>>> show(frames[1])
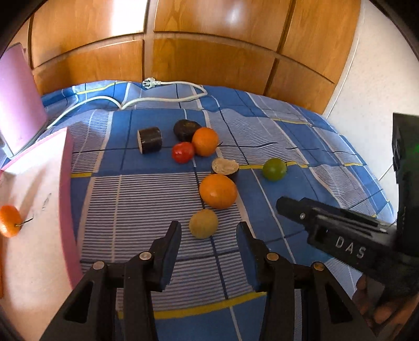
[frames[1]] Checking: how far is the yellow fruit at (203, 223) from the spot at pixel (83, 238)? 4.7 in
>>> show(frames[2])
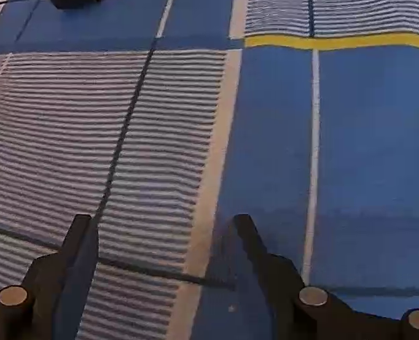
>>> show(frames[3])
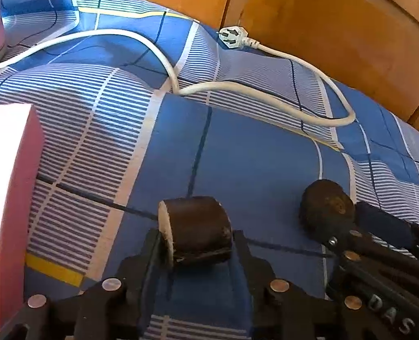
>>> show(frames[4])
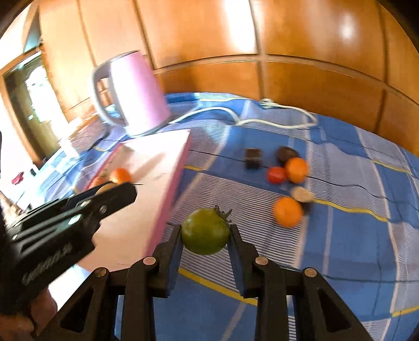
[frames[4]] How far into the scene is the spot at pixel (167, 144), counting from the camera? 13.7 in
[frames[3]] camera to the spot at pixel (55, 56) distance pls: 7.6 in
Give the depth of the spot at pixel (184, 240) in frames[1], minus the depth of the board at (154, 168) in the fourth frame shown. -6.5 in
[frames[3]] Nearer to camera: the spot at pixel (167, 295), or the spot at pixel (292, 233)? the spot at pixel (167, 295)
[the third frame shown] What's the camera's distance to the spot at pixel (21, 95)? 5.5 in
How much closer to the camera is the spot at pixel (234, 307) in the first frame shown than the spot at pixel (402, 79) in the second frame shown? 1.6 in
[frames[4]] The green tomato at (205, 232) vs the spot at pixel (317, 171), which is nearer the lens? the green tomato at (205, 232)
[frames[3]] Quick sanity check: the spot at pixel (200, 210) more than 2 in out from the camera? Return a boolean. true
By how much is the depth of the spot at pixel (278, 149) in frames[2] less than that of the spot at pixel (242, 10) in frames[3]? 5.2 in
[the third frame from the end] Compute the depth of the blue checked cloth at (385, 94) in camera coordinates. 5.6 in
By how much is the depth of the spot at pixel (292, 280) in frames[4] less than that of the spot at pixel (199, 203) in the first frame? 4.2 in
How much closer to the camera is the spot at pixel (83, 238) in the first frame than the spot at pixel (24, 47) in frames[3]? 3.4 in
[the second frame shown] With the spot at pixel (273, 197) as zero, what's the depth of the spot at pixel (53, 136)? 1.1 in
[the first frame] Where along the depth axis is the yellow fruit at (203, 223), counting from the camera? 5.3 in
